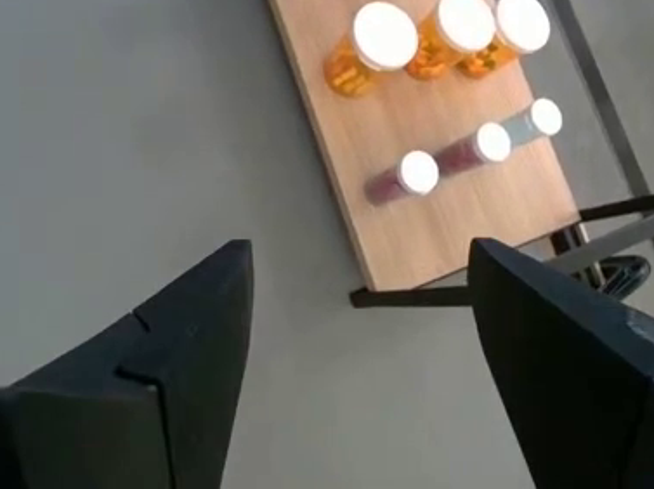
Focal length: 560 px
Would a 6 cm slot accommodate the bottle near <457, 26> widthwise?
yes

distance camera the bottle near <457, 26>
37.3 cm

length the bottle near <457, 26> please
7.3 cm

